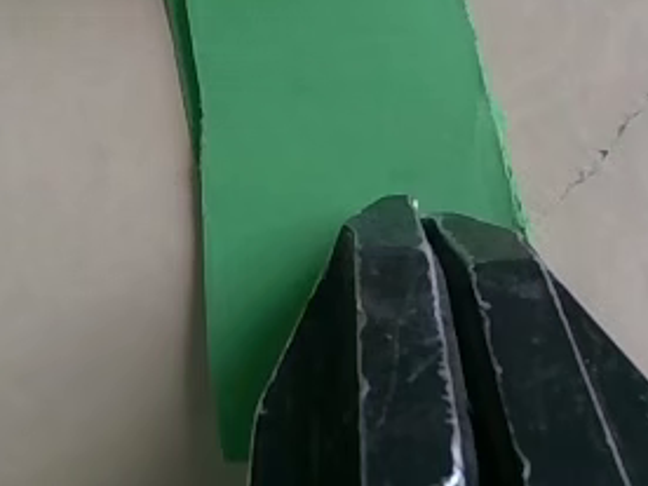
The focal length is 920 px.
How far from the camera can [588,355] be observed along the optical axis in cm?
7.1

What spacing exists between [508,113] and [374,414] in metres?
0.06

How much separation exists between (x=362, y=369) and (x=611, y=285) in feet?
0.15

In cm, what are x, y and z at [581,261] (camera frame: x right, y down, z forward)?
(2.9, 0.2, 10.5)

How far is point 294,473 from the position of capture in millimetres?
65

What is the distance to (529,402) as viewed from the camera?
0.217ft

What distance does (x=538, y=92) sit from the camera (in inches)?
4.47

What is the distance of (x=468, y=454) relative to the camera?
0.208 ft

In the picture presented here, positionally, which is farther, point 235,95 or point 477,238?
point 235,95

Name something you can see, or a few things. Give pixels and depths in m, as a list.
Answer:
- paper airplane [327,71]: 0.115 m

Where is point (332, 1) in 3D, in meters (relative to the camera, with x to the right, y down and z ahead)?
(0.001, -0.032, 0.119)

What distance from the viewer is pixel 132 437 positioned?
98mm

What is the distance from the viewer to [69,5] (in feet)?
0.39

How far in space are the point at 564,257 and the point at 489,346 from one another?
0.126ft

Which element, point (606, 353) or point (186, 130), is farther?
point (186, 130)

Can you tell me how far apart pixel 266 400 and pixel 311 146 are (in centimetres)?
4.5

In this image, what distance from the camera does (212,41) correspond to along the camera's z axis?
116 mm
